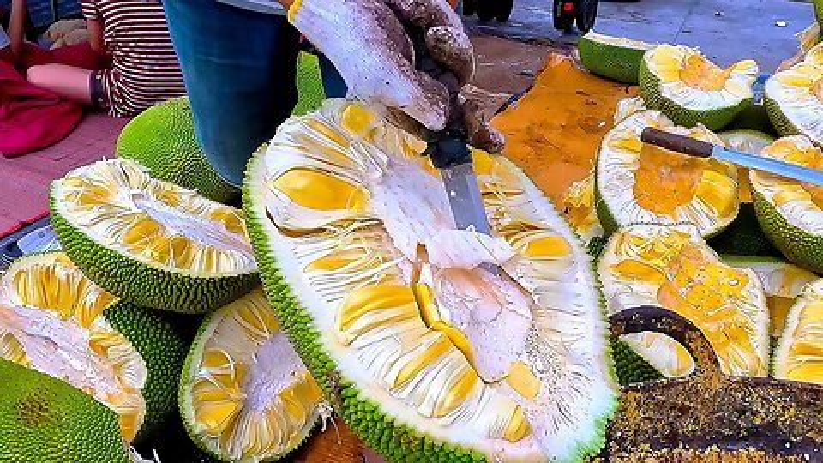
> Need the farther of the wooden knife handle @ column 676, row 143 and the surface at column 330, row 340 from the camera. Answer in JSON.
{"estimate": "wooden knife handle @ column 676, row 143"}
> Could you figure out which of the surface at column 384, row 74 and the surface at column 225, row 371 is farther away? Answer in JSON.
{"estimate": "surface at column 225, row 371"}
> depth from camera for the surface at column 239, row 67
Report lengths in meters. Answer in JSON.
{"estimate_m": 1.90}
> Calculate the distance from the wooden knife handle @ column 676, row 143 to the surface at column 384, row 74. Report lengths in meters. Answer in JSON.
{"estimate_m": 0.71}
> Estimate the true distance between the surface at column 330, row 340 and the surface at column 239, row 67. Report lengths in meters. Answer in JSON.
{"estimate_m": 0.69}
